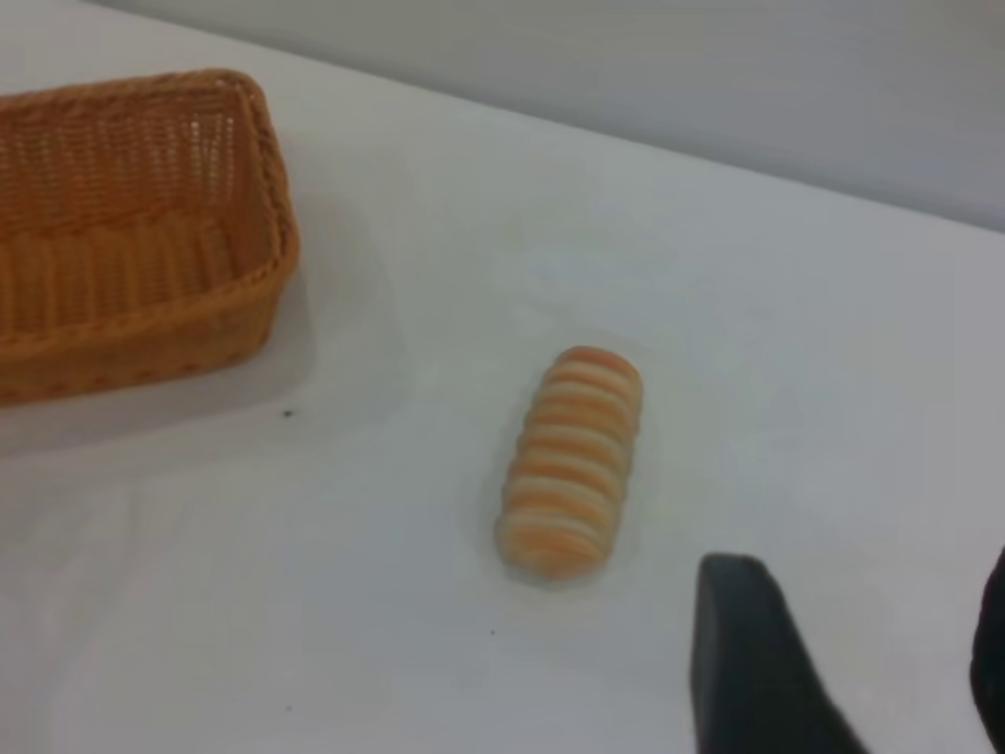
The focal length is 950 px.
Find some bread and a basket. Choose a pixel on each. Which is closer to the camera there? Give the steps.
Bread: at (572, 457), depth ≈ 50.7 cm
Basket: at (135, 220), depth ≈ 62.5 cm
Comparison: 50.7 < 62.5
Answer: bread
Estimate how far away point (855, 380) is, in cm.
61.0
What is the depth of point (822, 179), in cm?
73.8
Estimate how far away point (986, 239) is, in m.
0.71
